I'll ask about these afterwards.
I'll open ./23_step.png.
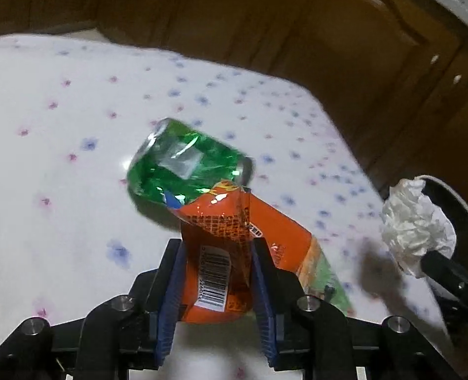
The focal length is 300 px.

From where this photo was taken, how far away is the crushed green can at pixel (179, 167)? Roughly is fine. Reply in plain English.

Estimated at 20 centimeters.

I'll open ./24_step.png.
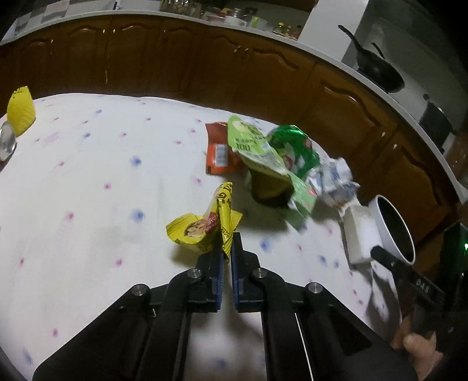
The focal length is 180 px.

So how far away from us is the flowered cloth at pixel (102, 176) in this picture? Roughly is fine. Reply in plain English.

Roughly 16 centimeters from the viewpoint.

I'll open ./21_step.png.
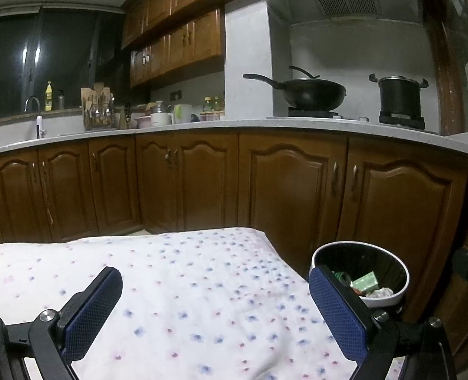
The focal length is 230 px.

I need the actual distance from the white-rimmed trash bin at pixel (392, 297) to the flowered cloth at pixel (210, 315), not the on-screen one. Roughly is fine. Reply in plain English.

Around 28 centimeters.

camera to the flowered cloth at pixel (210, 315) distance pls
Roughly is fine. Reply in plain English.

The depth is 28 centimeters.

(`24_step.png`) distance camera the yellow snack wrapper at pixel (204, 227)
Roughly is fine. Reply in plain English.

About 11 centimeters from the camera.

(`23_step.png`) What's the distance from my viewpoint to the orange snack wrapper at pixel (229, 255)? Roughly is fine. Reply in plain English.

Roughly 11 centimeters.

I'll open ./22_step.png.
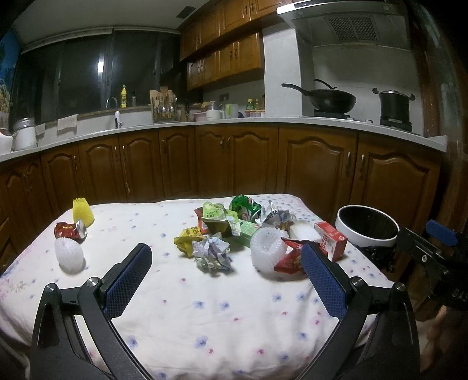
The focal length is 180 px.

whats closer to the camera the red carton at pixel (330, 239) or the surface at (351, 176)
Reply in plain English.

I'd say the red carton at pixel (330, 239).

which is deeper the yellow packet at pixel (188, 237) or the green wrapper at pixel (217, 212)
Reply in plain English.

My answer is the green wrapper.

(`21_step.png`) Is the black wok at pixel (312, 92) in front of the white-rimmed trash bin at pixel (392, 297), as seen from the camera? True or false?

false

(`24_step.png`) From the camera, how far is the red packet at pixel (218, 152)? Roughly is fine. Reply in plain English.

That's 21 centimeters.

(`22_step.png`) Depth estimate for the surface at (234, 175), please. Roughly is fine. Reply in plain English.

Close to 133 centimeters.

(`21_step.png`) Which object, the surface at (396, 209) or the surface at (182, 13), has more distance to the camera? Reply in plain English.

I think the surface at (182, 13).

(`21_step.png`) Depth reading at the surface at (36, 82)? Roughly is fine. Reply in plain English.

Estimated at 124 centimeters.

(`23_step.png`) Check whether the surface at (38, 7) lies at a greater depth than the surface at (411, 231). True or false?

true

